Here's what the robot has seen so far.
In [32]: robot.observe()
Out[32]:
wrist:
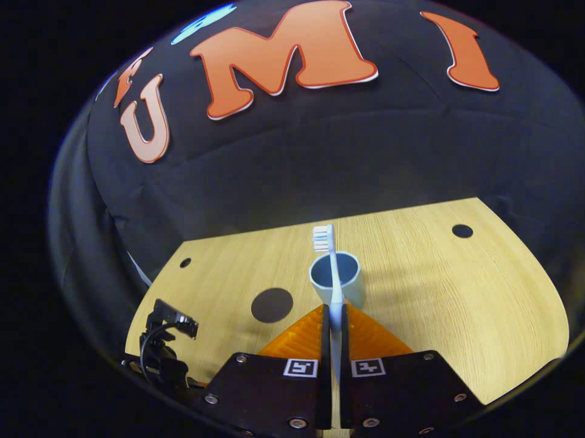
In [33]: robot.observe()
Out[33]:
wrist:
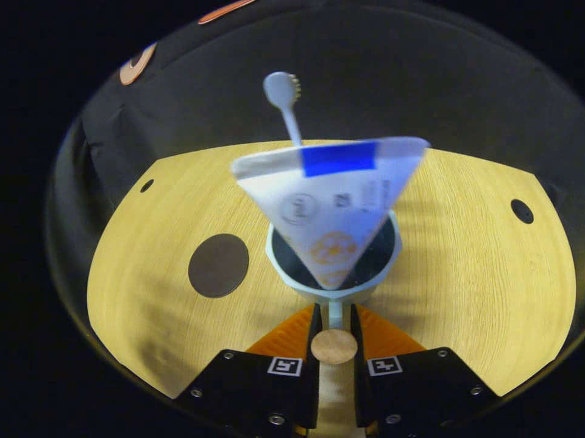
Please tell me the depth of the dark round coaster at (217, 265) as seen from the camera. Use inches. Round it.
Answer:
Approx. 9 in
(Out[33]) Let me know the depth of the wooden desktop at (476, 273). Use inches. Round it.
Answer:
Approx. 5 in
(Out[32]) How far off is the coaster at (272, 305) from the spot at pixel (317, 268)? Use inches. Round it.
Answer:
Approx. 6 in
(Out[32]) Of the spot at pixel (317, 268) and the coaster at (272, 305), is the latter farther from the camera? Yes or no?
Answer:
Yes
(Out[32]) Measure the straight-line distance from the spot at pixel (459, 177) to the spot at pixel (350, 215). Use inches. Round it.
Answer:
Approx. 12 in
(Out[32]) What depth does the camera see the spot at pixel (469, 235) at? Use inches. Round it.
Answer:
Approx. 12 in
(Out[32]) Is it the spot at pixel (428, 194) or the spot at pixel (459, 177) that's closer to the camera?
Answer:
The spot at pixel (459, 177)
